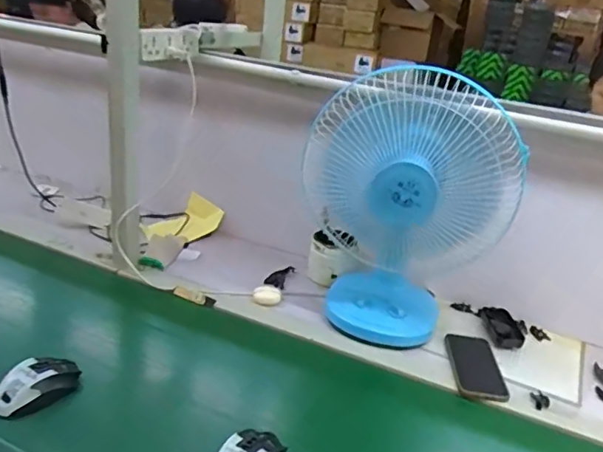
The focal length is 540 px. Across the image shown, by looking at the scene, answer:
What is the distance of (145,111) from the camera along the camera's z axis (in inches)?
41.25

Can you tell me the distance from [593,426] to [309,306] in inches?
19.34

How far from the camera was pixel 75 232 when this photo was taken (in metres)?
1.199

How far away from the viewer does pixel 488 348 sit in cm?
94.5

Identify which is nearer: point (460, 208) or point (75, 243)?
point (460, 208)

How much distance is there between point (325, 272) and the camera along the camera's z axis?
3.535 ft

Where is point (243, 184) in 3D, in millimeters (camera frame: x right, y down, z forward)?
(-161, -115, 1505)

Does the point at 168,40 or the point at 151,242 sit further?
the point at 151,242

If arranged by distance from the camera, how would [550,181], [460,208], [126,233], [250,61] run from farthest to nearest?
[250,61] → [126,233] → [550,181] → [460,208]

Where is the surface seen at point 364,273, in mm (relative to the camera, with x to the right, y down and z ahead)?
(124, 93, 1060)

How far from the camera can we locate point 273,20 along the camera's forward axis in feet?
4.658

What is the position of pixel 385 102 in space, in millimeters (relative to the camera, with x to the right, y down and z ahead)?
(119, -176, 773)

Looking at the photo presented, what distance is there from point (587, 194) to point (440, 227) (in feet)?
0.990

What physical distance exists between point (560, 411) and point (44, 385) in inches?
29.24

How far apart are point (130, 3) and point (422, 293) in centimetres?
75.6

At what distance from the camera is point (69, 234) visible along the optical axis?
1204 millimetres

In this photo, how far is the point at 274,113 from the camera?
129.7 centimetres

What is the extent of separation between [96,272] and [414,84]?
75.7 centimetres

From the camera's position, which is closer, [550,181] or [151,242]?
[550,181]

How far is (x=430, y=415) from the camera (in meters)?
0.850

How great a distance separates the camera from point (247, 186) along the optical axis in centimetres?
150.2

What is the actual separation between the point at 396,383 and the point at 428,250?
223 mm

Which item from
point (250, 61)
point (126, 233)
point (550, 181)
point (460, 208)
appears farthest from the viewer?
point (250, 61)
